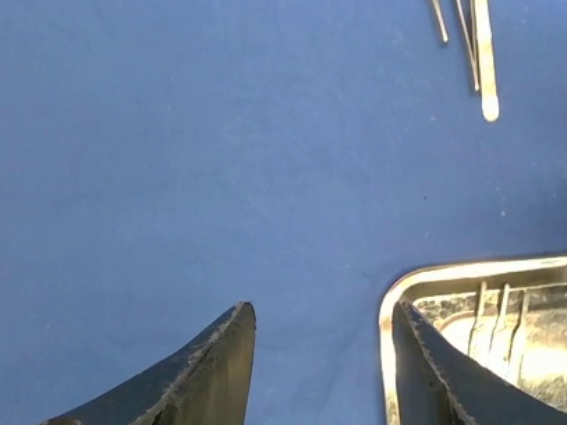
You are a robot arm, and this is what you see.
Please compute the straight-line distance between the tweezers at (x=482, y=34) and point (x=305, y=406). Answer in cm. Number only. 27.7
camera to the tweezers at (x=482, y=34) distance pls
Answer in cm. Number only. 35.3
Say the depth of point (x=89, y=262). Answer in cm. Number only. 35.8
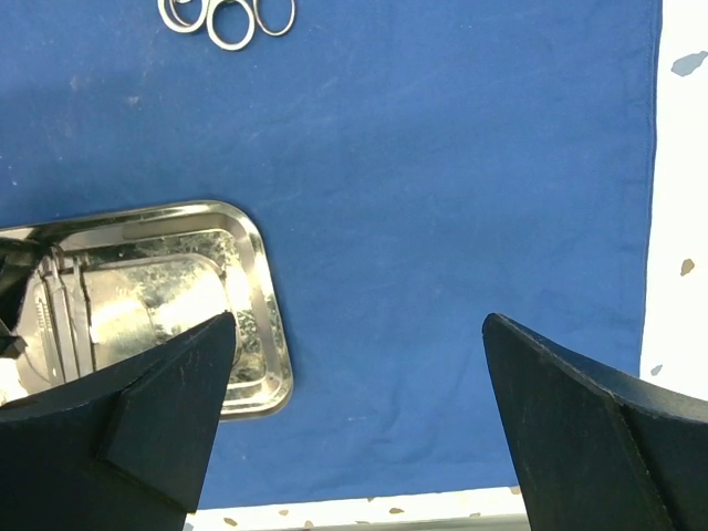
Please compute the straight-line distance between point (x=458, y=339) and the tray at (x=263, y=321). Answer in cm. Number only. 13.7
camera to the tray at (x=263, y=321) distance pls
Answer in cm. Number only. 30.7
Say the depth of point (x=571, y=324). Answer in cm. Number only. 29.8
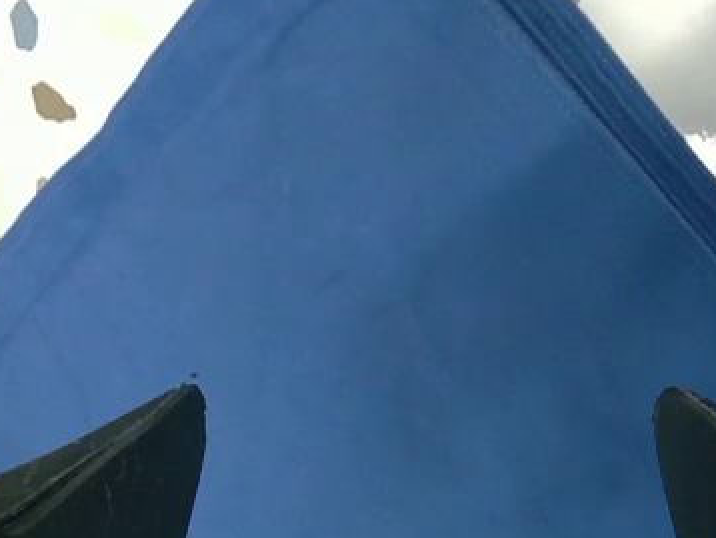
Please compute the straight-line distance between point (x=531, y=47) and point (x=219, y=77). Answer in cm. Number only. 9.3
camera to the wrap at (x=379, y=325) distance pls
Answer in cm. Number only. 22.4
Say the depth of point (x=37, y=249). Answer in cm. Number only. 28.0
